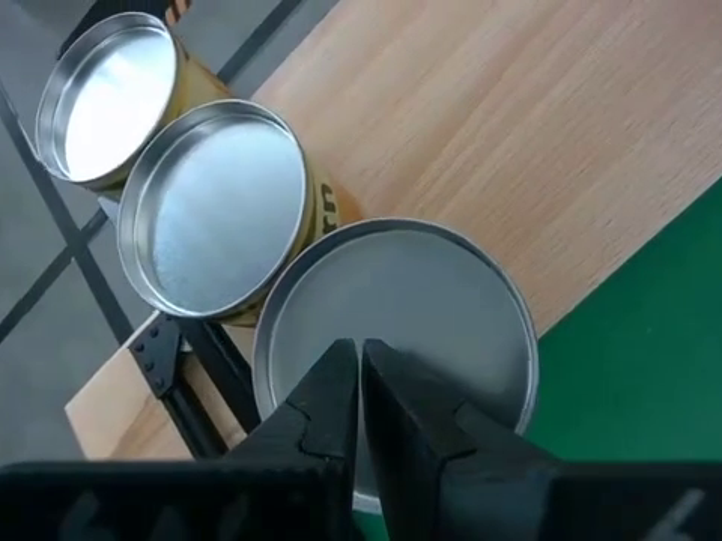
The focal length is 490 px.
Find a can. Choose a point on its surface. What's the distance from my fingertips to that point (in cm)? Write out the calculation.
Where the fingertips would meet: pixel (359, 360), depth ≈ 11.0 cm
Can: pixel (127, 81), depth ≈ 17.3 cm
Ahead = object depth - fingertip depth = 17.3 - 11.0 = 6.3 cm
Right of the fingertips ≈ -7.7 cm
Down from the fingertips ≈ -8.8 cm
Straight-line distance = sqrt(ahead^2 + right^2 + down^2) = sqrt(6.3^2 + (-7.7)^2 + (-8.8)^2) = 13.3 cm
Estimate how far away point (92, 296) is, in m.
1.68
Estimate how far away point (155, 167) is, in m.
0.16
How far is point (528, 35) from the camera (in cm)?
21.6
